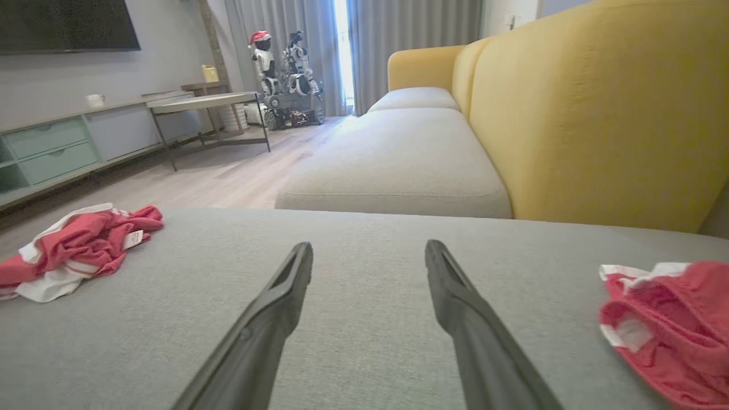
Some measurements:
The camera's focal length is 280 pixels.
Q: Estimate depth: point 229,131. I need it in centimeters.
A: 314.8
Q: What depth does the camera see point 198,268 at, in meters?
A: 0.352
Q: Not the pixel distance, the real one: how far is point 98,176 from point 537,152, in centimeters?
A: 303.2
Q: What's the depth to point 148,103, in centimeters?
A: 215.3
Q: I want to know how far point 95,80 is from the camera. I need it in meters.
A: 2.089
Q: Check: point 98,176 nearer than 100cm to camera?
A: No
